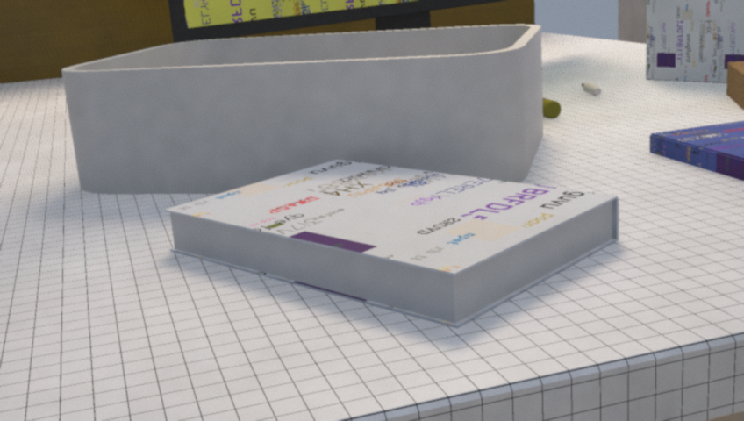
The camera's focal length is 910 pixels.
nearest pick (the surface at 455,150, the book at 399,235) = book at 399,235
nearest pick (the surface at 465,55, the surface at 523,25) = surface at 465,55
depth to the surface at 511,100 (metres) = 0.499
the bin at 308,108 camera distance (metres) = 0.511
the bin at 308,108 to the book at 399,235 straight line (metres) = 0.168
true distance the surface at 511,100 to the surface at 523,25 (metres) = 0.161
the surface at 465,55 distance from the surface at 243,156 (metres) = 0.142
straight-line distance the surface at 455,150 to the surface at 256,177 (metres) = 0.118
